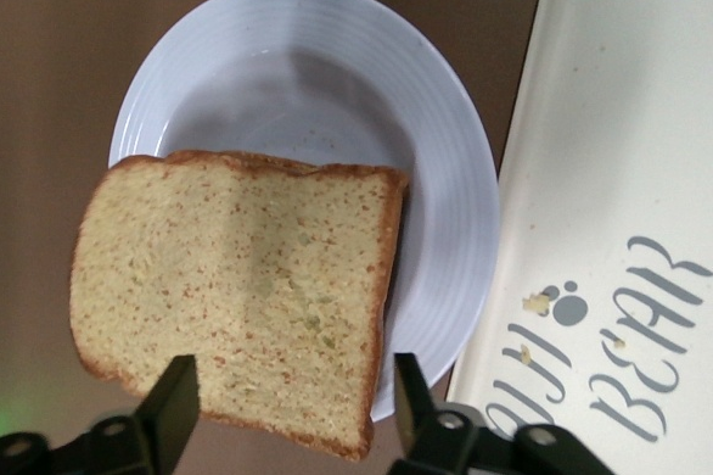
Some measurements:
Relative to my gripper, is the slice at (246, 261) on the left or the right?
Left
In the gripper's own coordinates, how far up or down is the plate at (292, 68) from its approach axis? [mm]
Up 116 mm
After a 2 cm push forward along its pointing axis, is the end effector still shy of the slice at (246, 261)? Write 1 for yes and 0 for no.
1
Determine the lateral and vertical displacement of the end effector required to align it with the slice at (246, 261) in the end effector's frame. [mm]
Left 22 mm, up 31 mm
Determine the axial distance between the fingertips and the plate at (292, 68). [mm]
~84 mm
